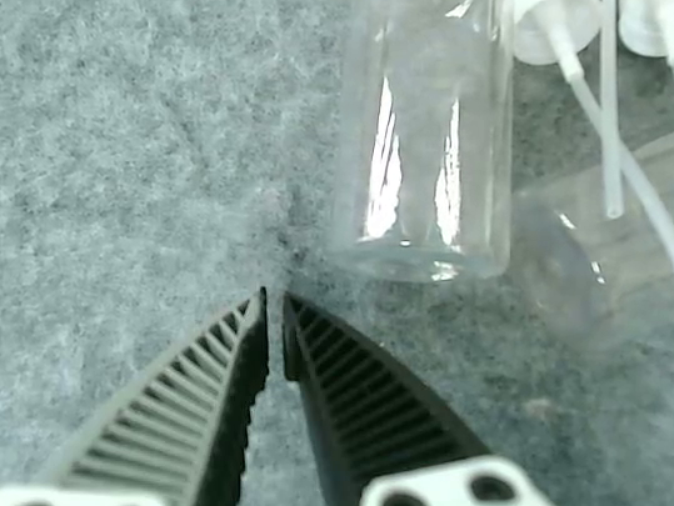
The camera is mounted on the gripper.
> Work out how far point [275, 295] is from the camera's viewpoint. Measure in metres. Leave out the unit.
0.144
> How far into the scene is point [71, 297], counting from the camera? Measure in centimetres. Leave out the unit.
14.7
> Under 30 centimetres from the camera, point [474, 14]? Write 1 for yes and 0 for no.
1
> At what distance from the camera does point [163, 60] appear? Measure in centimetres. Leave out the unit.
15.7
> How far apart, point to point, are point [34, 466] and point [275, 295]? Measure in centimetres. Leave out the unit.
7.3
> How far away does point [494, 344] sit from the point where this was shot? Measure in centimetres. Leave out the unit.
14.0
